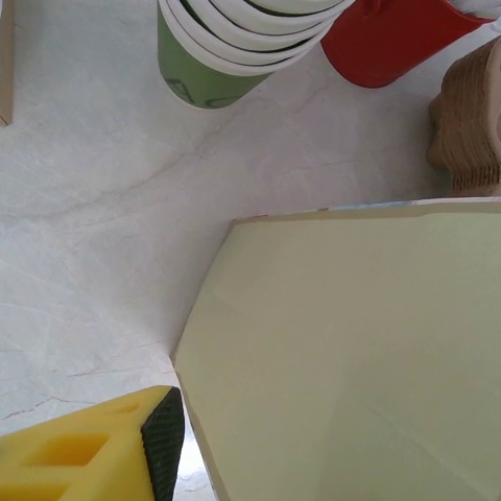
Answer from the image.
[request] Keeping the camera still, which direction would the red holder located at (379,39) have to move to be centred left-to-right in the image? Answer left or right. Answer in JSON.
[reply] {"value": "left"}
[request] Quick question: up or down in the image to get the gripper away from the red holder located at (379,39)? Answer in JSON.
[reply] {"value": "down"}
